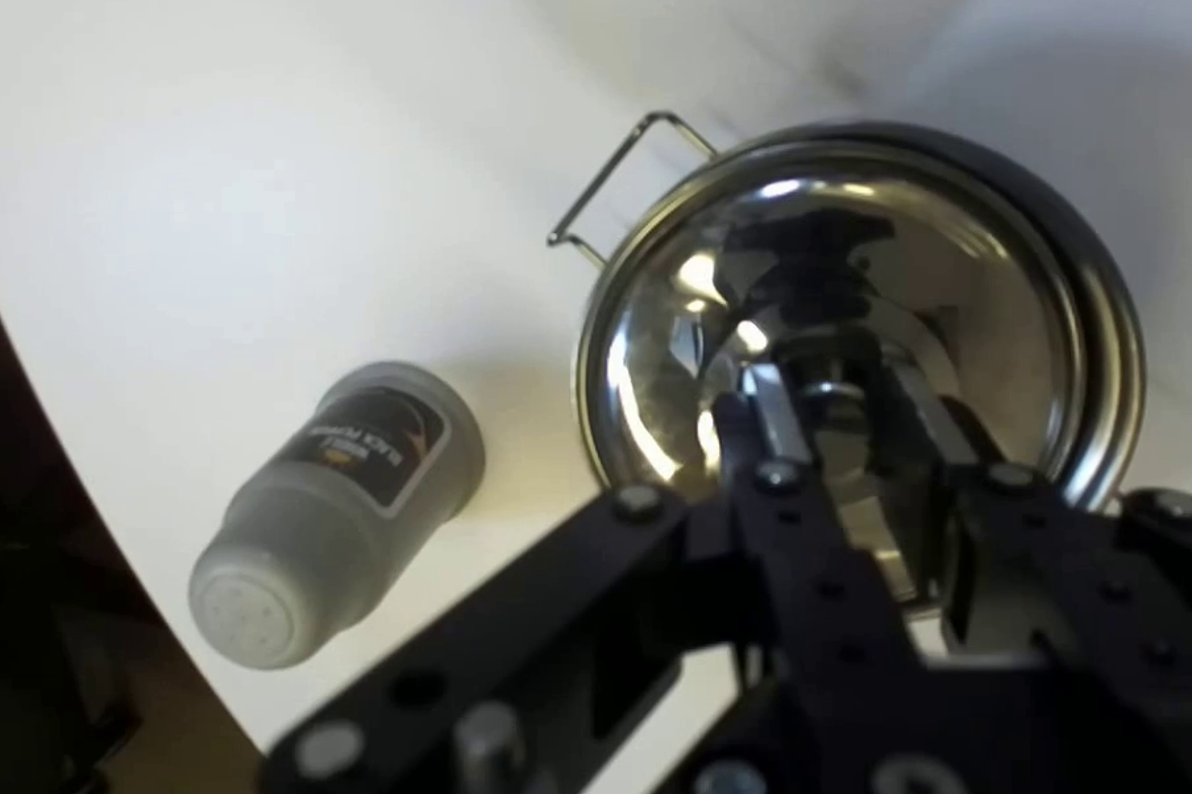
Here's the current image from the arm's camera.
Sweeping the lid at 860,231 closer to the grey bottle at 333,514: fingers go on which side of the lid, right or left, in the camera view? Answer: right
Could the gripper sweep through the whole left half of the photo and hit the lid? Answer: no
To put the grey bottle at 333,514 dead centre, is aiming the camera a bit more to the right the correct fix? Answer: no
